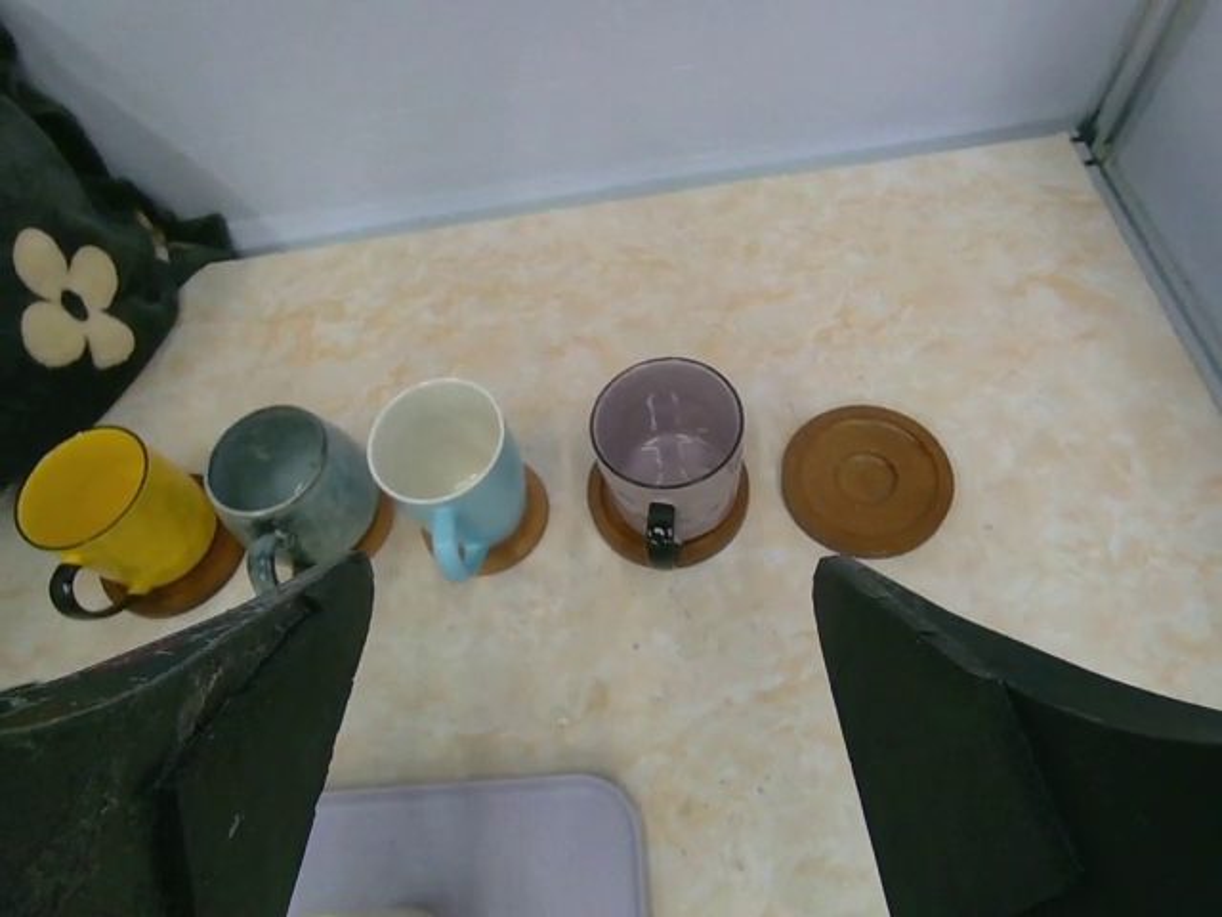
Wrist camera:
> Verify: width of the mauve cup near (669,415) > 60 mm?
Yes.
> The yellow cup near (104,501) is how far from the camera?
48.3 cm.
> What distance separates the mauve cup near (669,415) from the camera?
48.8 cm.
